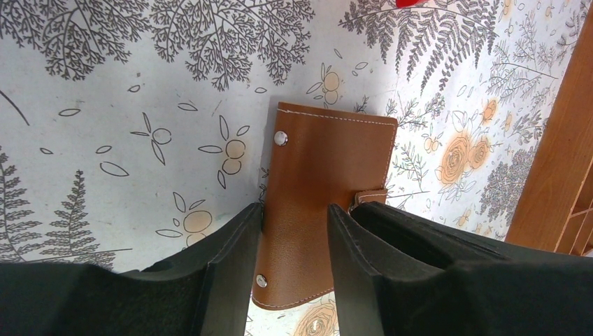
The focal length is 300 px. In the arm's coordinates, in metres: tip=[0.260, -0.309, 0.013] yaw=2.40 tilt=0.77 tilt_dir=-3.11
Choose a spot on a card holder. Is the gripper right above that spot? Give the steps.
Card holder: pixel (332, 150)
Spot straight below the gripper: (293, 209)
Gap right in the image ≈ 0.020 m
Gap up in the image ≈ 0.028 m
Image right, in the arm's axes = (cos(yaw), sin(yaw)) = (cos(2.40), sin(2.40)) = (-0.737, 0.675)
Image up, in the arm's axes = (-sin(yaw), cos(yaw)) = (-0.675, -0.737)
Move = gap right · image right + gap up · image up = 0.020 · (-0.737, 0.675) + 0.028 · (-0.675, -0.737) = (-0.034, -0.007) m
Target = tip + move = (0.260, -0.309) + (-0.034, -0.007) = (0.226, -0.316) m
Distance to move = √((-0.034)² + (-0.007)²) = 0.035 m
Lined up (within 0.02 m)? 0.035 ≥ 0.02, so no
